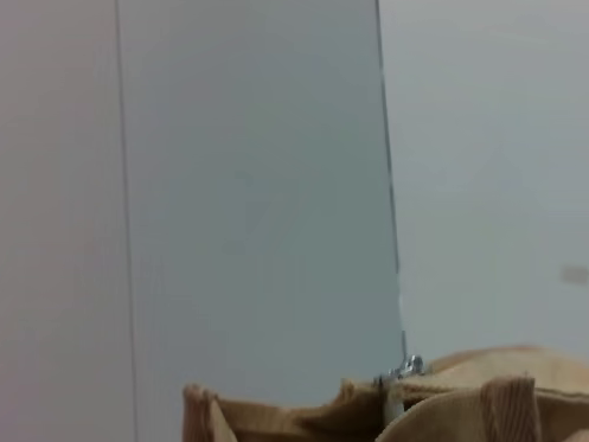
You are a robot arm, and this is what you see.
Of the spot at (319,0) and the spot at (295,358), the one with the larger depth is the spot at (319,0).
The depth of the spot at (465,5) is 893 mm.
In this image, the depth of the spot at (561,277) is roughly 835 mm.
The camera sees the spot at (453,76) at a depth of 888 mm.
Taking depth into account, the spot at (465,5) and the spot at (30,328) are 658 mm apart.
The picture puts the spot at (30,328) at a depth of 473 mm.
